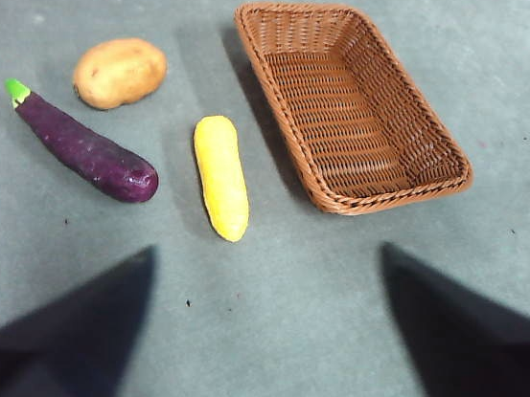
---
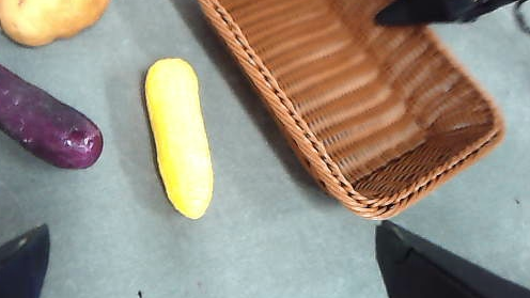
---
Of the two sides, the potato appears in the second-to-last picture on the left.
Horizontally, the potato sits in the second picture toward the left.
